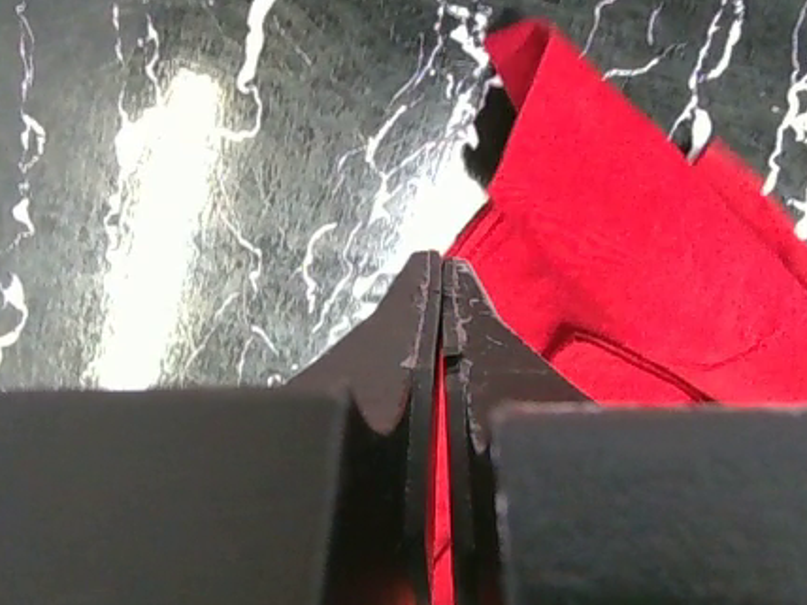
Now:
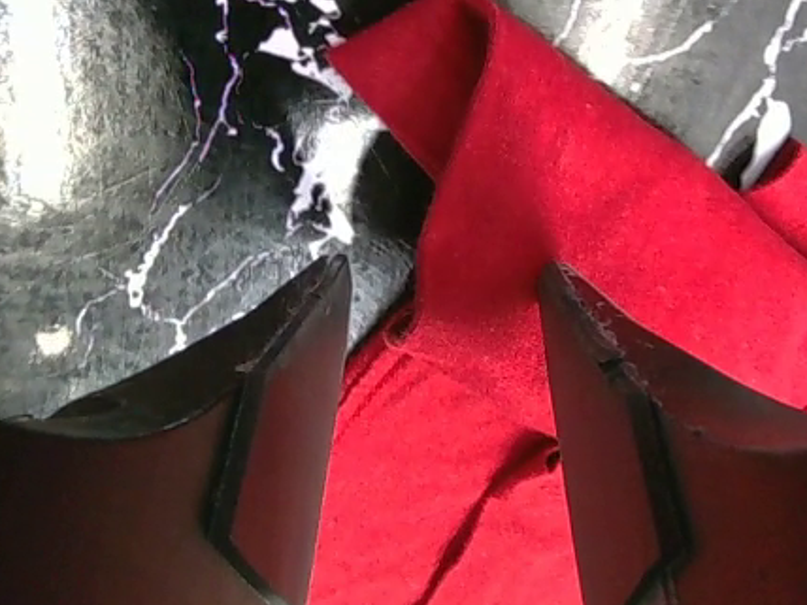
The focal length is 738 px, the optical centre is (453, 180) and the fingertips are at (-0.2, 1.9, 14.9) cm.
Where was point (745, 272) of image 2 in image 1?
[691, 202]
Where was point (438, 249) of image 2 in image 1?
[518, 143]
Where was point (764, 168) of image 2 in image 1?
[700, 153]
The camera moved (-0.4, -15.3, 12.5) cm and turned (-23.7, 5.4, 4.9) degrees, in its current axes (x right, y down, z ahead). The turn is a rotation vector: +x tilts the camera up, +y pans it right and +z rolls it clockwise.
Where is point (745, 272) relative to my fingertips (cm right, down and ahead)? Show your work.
Match in image 1: (691, 202)
Lens distortion: small
With the camera's turn undone = (691, 202) rotated by (23.7, -5.4, -4.9) degrees = (619, -134)
Parallax in y = -134 - 272 = -406 px
Pixels from centre = -134 - 180 = -314 px
Depth = (focal length · move down - pixels from centre · move ahead) / parallax = (738 · (-15.3) - (-314) · 12.5) / (-406) = (-11291.4 - (-3925)) / (-406) = -7366.4 / (-406) = 18.1 cm
Right of the camera = (x - centre x) · depth / focal length = (745 - 453) · 18.1 / 738 = 7.2 cm
Down from the camera = (y - centre y) · depth / focal length = (272 - 180) · 18.1 / 738 = 2.3 cm
Offset = (right, down, depth) - fingertips = (7.2, 2.3, 18.1) - (-0.2, 1.9, 14.9) = (7.4, 0.4, 3.2) cm
Would the fingertips close on that exact spot? no
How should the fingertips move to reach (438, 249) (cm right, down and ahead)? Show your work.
Match in image 1: (518, 143)
Lens distortion: small
With the camera's turn undone = (518, 143) rotated by (23.7, -5.4, -4.9) degrees = (433, -191)
Parallax in y = -191 - 249 = -440 px
Pixels from centre = -191 - 180 = -371 px
Depth = (focal length · move down - pixels from centre · move ahead) / parallax = (738 · (-15.3) - (-371) · 12.5) / (-440) = (-11291.4 - (-4637.5)) / (-440) = -6653.9 / (-440) = 15.1 cm
Right of the camera = (x - centre x) · depth / focal length = (438 - 453) · 15.1 / 738 = -0.3 cm
Down from the camera = (y - centre y) · depth / focal length = (249 - 180) · 15.1 / 738 = 1.4 cm
Offset = (right, down, depth) - fingertips = (-0.3, 1.4, 15.1) - (-0.2, 1.9, 14.9) = (-0.1, -0.5, 0.2) cm
Would the fingertips close on that exact spot? maybe
